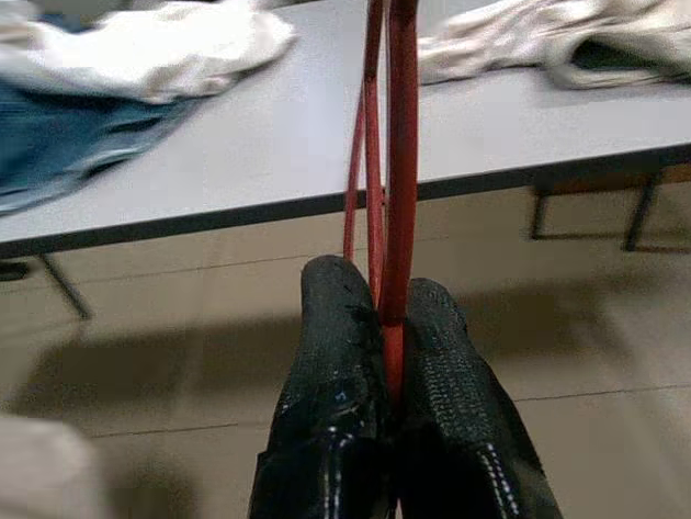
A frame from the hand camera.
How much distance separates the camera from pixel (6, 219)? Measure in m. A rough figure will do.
The depth is 0.34 meters.
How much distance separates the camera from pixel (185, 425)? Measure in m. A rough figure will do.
The depth is 0.92 meters.
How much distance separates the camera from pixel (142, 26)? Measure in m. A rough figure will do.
The depth is 0.51 meters.
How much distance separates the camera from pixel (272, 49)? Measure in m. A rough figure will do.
The depth is 0.54 meters.
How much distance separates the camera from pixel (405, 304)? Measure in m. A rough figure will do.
The depth is 0.07 meters.
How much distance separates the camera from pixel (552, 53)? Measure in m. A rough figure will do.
The depth is 0.33 meters.
